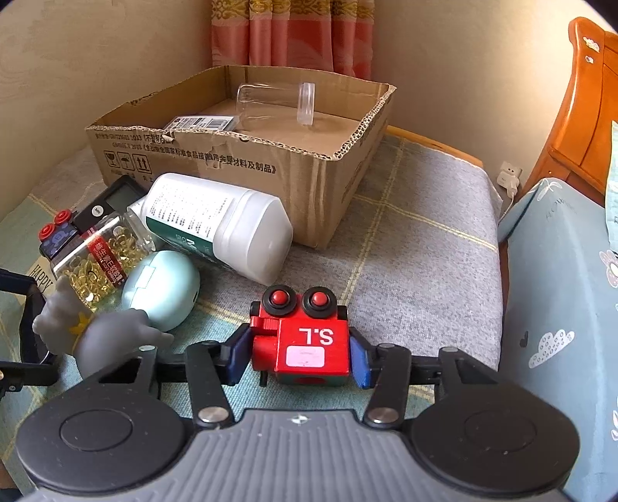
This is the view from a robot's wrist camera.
sensor-to-spot at (x=138, y=321) distance: 133 mm
depth at the spot at (x=414, y=53): 718 mm
distance the spot at (x=398, y=139) to the spot at (x=202, y=59): 461 mm
camera range to the spot at (x=472, y=351): 160 mm
the spot at (x=202, y=59) depth from viewpoint: 479 mm
distance from camera to the spot at (x=398, y=139): 340 mm
the spot at (x=229, y=202) to the spot at (x=138, y=321) straight line: 80 mm
